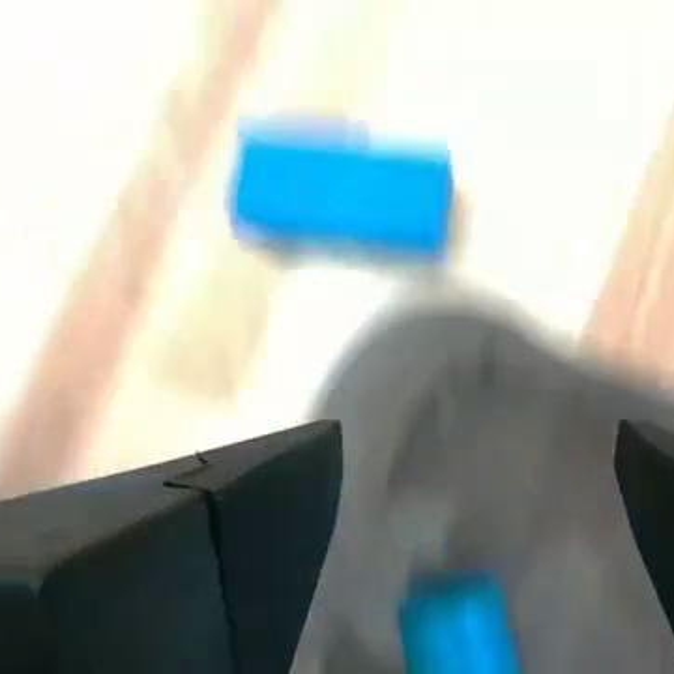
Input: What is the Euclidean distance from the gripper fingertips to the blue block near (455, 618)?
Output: Approx. 82 mm
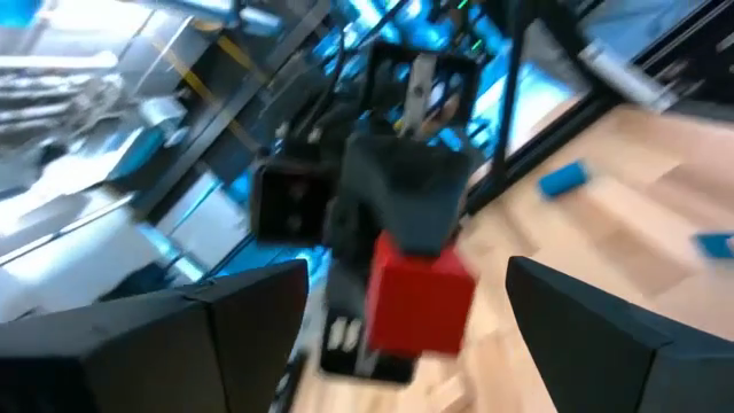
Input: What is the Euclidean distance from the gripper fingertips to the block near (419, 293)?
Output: Approx. 9 mm
